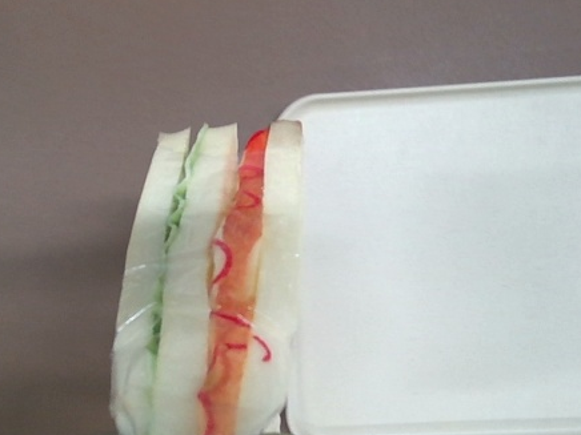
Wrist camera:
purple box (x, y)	no purple box visible
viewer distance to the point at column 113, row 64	14.5 inches
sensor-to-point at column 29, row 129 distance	14.6 inches
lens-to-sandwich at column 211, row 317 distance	5.2 inches
